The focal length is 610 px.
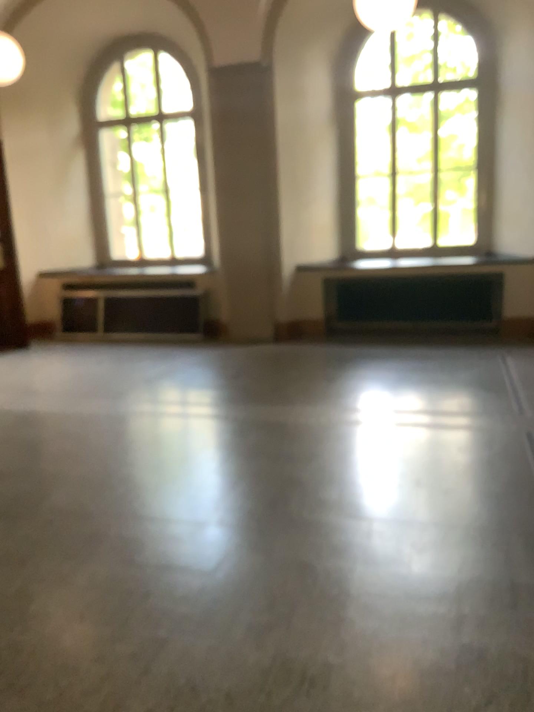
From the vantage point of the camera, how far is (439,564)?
2.52m

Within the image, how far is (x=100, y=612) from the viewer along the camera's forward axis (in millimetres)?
2324

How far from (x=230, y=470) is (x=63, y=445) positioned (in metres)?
1.29

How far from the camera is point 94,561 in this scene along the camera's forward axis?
2.68 meters

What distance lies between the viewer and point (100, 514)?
3125 mm

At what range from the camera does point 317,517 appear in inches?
117

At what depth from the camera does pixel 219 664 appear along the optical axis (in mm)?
2002

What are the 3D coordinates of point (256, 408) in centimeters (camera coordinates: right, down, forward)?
(-8, 47, 473)

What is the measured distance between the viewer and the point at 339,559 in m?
2.60

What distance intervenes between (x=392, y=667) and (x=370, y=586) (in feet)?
1.47

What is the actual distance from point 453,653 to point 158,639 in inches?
39.7

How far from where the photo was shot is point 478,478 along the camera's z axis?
130 inches

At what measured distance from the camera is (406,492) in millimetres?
3191

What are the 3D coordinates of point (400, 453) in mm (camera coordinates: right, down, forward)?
(822, 642, 3709)

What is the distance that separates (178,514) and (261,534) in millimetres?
488

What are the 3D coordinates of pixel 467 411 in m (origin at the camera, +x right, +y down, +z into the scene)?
(1.45, 0.46, 4.37)

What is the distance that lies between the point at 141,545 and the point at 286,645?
3.18 ft
